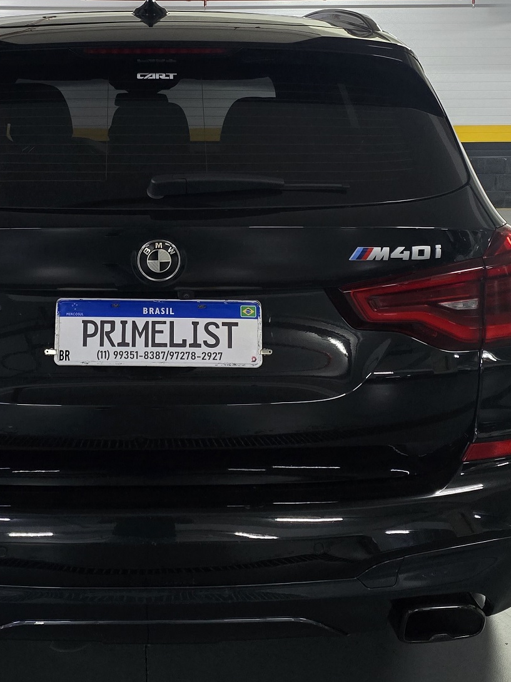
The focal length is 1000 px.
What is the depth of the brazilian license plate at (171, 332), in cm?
193.0
